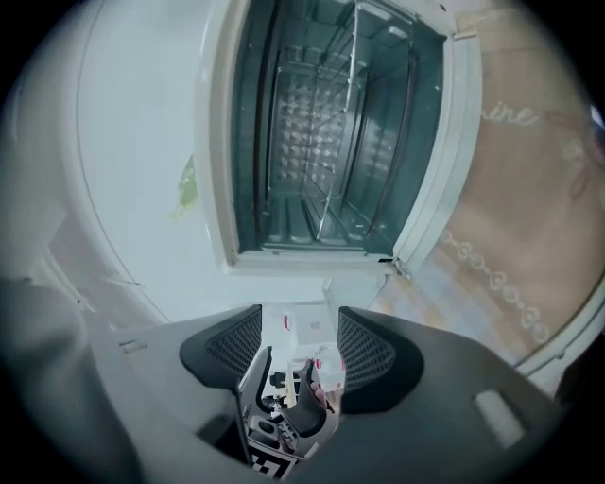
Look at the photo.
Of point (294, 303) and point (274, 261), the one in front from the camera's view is point (274, 261).
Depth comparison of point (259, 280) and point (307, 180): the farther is point (259, 280).
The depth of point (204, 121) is 75 mm.
